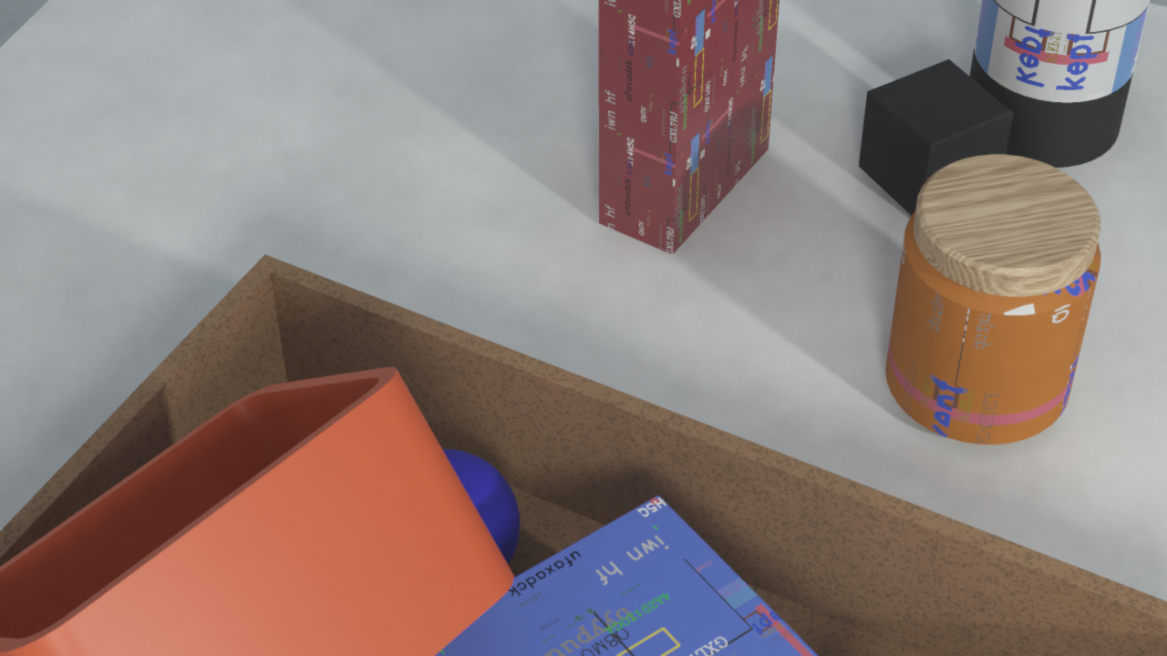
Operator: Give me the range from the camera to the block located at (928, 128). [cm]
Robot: 91.5
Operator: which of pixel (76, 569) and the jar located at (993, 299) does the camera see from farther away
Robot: jar located at (993, 299)
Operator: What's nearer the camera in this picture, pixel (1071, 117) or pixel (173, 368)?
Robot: pixel (173, 368)
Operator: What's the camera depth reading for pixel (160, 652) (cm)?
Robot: 57.7
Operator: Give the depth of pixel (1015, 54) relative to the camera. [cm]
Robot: 93.4
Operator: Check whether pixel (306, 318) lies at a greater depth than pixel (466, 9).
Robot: no
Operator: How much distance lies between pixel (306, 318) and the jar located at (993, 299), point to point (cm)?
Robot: 27.4
